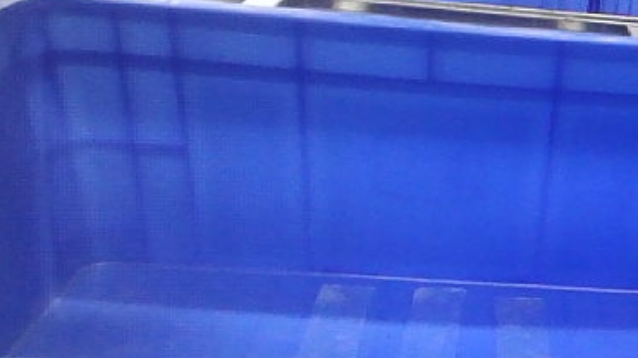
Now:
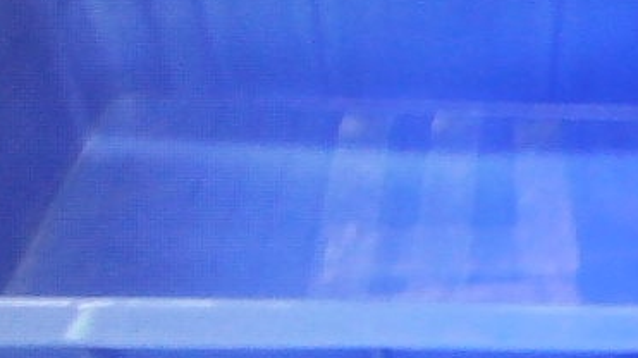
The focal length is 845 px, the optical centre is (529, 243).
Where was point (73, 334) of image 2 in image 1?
out of view
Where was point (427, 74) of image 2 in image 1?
[412, 244]
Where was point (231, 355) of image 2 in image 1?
out of view
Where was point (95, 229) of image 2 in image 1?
out of view
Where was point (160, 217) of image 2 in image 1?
out of view
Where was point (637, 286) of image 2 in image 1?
out of view
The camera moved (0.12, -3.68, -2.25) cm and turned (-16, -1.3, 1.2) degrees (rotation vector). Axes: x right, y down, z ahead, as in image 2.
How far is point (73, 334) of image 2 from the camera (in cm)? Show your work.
Same point in image 1: out of view, so can't triangulate
Depth ≈ 19.8 cm
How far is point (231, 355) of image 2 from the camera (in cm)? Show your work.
Same point in image 1: out of view, so can't triangulate
Depth ≈ 21.2 cm
